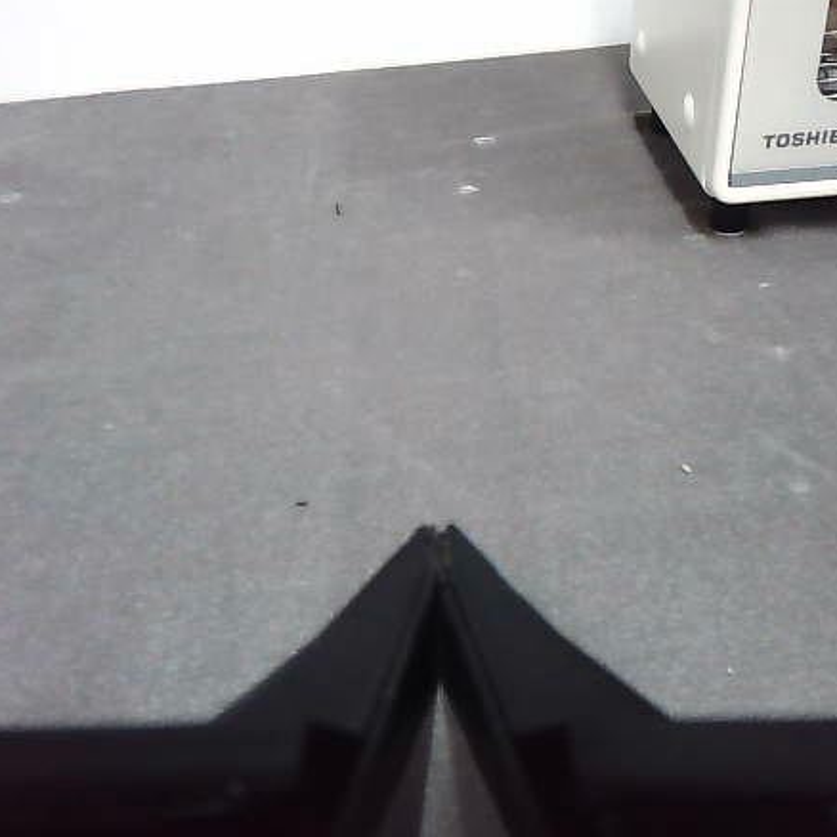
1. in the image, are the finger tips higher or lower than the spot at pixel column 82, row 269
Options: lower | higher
lower
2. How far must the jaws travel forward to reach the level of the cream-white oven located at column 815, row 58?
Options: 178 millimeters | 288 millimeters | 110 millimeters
288 millimeters
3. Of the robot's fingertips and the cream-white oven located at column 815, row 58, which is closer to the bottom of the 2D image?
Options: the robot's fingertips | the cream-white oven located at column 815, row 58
the robot's fingertips
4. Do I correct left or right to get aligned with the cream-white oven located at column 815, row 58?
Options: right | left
right
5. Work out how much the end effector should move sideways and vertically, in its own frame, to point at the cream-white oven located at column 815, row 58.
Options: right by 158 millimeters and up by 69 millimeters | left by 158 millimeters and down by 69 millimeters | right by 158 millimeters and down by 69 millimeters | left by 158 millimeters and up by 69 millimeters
right by 158 millimeters and up by 69 millimeters
